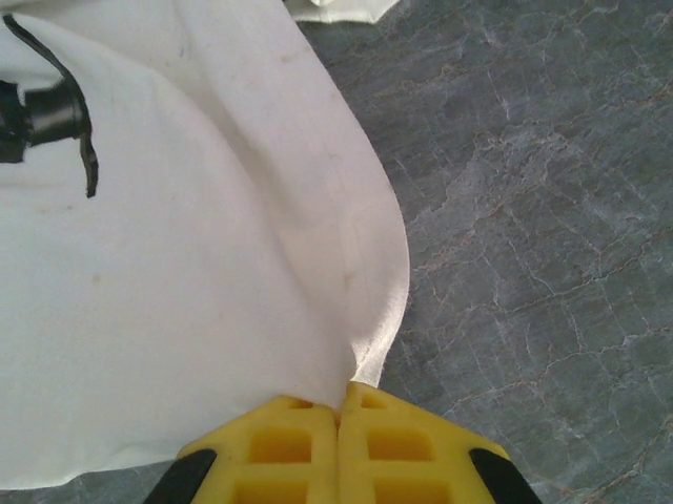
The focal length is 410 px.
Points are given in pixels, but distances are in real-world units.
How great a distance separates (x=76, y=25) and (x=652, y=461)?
372 mm

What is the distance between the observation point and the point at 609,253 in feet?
0.654

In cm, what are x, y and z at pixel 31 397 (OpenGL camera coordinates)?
(-16.0, -7.7, -21.0)

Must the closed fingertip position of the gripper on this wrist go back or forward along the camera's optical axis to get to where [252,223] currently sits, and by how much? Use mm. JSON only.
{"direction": "forward", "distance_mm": 83}

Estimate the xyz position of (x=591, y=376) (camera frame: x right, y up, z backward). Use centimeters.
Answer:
(11.9, -6.1, -19.3)

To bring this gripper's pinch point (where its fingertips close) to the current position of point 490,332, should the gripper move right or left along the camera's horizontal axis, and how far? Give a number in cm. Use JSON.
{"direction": "right", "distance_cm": 7.3}

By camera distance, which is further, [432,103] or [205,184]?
[432,103]

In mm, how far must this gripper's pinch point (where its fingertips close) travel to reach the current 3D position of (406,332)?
117

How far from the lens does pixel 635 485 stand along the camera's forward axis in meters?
0.186

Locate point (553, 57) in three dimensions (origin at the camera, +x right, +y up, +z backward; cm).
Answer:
(11.2, 10.1, -21.5)

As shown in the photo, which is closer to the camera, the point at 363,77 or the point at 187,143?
the point at 187,143

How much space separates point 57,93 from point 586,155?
11.46 inches

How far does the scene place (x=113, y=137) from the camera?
0.725ft

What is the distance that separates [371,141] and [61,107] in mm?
178

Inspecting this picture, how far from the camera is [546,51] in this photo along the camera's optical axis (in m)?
0.216

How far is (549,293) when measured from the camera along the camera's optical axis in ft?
0.657

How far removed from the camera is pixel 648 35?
211mm

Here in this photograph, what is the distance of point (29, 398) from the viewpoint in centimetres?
21.0

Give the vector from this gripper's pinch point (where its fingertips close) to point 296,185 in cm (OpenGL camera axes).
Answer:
(-1.9, 6.2, -8.2)

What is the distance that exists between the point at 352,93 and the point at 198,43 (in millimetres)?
82

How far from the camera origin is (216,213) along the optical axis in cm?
18.9

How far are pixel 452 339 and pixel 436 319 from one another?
0.012 m

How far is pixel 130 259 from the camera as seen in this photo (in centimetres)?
21.2

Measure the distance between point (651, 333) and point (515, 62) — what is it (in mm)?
151

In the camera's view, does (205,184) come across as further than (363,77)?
No
